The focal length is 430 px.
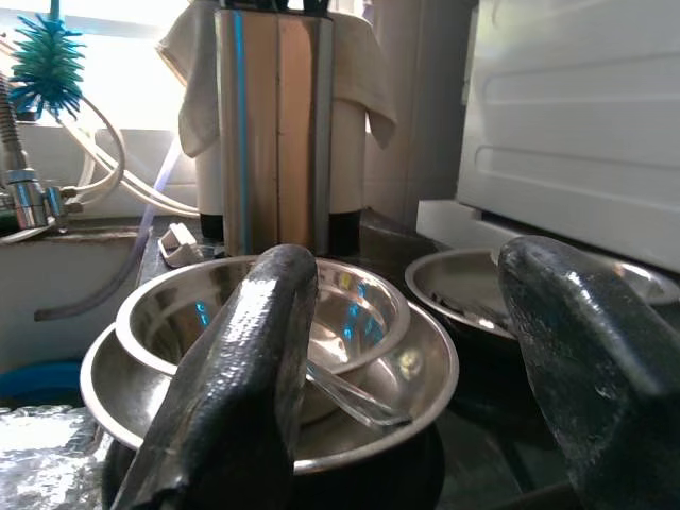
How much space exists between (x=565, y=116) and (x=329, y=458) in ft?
1.330

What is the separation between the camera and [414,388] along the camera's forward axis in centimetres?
19.4

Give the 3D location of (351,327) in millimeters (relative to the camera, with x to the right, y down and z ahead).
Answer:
(6, 46, 243)

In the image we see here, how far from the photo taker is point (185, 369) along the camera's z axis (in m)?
0.061

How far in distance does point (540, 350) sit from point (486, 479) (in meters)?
0.137

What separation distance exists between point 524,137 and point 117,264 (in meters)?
0.516

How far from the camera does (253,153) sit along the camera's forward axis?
0.395 m

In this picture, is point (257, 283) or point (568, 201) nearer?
point (257, 283)

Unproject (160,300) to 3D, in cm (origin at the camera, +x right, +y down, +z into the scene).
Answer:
(-9.9, 2.9, 23.2)

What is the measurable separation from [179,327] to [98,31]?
0.489m

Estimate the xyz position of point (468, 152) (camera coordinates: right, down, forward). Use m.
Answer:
(0.162, -0.121, 0.546)

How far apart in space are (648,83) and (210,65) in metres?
0.406

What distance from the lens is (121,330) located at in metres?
0.190

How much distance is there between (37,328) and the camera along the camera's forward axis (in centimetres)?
54.0

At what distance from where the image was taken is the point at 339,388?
17.0 centimetres

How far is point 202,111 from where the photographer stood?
17.94 inches

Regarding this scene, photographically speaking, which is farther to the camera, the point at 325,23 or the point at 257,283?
the point at 325,23

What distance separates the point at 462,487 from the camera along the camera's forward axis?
18.2 centimetres

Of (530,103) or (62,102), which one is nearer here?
(62,102)

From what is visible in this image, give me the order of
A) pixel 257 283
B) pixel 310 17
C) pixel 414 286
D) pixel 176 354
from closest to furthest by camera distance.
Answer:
pixel 257 283
pixel 176 354
pixel 414 286
pixel 310 17

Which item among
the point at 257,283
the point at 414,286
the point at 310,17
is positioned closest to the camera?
the point at 257,283

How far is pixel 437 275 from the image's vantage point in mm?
356

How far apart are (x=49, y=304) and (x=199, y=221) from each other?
0.219m
